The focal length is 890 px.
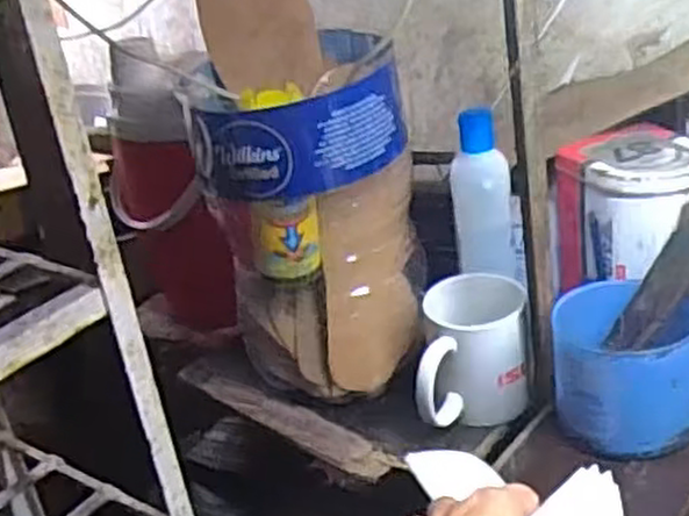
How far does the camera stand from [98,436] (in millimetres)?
1090

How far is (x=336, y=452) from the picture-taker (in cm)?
70.0

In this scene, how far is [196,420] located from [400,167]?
385 millimetres

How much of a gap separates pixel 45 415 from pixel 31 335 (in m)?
0.53

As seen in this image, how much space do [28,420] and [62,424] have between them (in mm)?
43

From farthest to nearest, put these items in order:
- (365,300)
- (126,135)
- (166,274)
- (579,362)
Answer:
(166,274) → (126,135) → (365,300) → (579,362)

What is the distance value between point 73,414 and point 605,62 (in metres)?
0.73

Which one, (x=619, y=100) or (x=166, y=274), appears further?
(x=166, y=274)

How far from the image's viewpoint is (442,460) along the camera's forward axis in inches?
23.63

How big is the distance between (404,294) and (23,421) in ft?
1.75

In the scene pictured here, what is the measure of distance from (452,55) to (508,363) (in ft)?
1.50

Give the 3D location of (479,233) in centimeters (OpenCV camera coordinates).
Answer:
(11.0, -2.0, 72.1)

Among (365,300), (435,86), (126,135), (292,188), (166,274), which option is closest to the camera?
(292,188)

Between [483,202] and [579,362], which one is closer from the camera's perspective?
[579,362]

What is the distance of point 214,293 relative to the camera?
93.8 centimetres

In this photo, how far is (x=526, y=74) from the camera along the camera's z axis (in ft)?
1.85

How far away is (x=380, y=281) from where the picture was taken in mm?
728

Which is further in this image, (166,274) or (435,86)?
(435,86)

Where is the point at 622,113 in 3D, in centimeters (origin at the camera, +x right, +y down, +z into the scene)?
(22.3, -11.6, 71.1)

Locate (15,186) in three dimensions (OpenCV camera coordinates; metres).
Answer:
(-0.425, -0.092, 1.170)

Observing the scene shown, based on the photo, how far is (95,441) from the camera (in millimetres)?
1089

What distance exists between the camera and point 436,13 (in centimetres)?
102.8

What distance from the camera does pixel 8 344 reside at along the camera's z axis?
54.1cm
